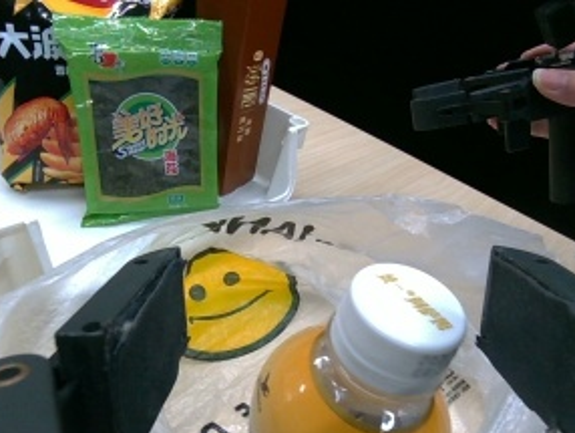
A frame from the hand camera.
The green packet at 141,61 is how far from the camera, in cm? 31.4 cm
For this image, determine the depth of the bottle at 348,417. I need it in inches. 4.3 in
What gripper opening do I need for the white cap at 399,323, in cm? 2.8 cm
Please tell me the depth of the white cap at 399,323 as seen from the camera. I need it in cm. 9.9 cm
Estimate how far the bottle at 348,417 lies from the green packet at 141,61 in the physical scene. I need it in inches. 11.7 in
